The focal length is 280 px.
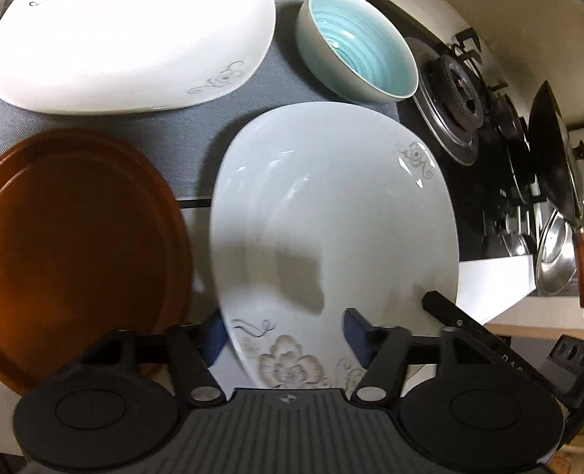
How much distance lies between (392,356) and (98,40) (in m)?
0.223

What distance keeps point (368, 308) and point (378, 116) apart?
0.476 feet

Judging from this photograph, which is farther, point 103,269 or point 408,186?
point 408,186

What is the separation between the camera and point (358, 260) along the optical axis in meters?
0.202

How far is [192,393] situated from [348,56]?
272 millimetres

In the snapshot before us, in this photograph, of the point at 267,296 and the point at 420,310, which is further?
the point at 420,310

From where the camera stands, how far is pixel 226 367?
144mm

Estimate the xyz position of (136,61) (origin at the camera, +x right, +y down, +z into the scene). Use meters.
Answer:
(-0.092, -0.106, 0.125)

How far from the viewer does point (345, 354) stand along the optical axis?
0.181m

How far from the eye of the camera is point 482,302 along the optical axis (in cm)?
33.5

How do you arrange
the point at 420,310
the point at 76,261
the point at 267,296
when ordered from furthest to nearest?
the point at 420,310 > the point at 267,296 > the point at 76,261

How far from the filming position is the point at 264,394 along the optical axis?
2.40 inches

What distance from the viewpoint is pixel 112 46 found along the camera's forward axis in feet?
0.385

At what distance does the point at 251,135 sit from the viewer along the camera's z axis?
144 mm

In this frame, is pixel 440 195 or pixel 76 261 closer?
pixel 76 261

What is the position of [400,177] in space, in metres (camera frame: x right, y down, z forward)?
(0.088, -0.049, 0.215)

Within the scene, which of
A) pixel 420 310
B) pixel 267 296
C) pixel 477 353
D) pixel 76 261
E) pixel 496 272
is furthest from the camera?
pixel 496 272

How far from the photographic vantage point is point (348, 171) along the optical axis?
197 millimetres

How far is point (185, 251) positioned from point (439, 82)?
34.2 cm

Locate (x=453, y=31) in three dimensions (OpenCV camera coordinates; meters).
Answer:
(0.347, -0.447, 0.409)

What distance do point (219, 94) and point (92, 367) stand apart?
133mm

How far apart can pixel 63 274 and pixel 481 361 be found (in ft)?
0.572

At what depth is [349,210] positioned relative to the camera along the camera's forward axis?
0.200 metres
